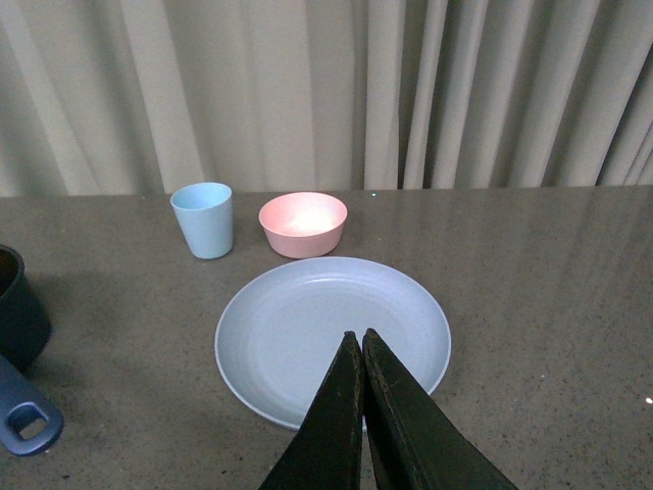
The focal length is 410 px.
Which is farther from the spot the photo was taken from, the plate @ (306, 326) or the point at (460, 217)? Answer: point at (460, 217)
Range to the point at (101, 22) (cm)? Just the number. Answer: 56.8
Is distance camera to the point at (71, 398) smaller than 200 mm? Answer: Nope.
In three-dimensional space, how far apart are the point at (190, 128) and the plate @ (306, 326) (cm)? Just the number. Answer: 39.2
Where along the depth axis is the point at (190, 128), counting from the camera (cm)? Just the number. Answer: 63.1
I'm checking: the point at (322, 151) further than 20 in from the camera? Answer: Yep.
